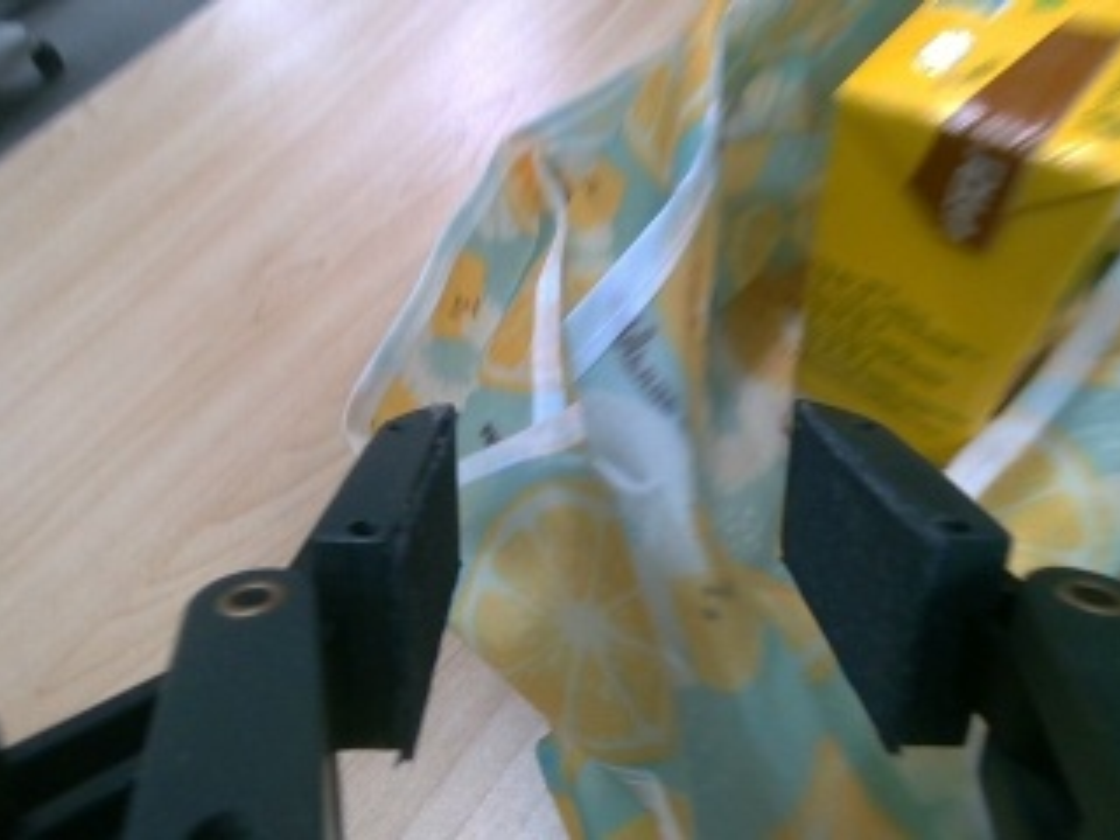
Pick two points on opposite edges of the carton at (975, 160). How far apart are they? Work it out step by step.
Physical size ~ 4.3 cm
Opposite edges: (851, 78), (1102, 245)
Apparent size = sqrt((1102 - 851)**2 + (245 - 78)**2) = 301 px
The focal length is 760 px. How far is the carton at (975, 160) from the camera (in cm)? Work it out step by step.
Depth = focal length * physical size / apparent size = 760 * 4.3 / 301 = 10.9 cm
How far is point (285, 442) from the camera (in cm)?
23.4
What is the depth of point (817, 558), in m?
0.10
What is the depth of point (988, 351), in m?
0.13
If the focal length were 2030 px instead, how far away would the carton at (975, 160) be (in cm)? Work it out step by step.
Depth = focal length * physical size / apparent size = 2030 * 4.3 / 301 = 29.0 cm
